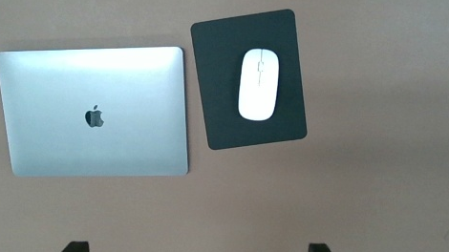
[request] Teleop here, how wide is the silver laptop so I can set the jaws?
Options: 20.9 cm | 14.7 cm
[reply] 20.9 cm
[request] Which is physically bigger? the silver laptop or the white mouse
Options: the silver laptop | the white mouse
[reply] the silver laptop
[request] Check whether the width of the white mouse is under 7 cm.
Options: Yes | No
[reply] Yes
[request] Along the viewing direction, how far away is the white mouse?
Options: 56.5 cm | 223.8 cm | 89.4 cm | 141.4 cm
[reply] 56.5 cm
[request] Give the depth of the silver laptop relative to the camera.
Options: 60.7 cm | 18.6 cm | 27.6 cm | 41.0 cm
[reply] 60.7 cm
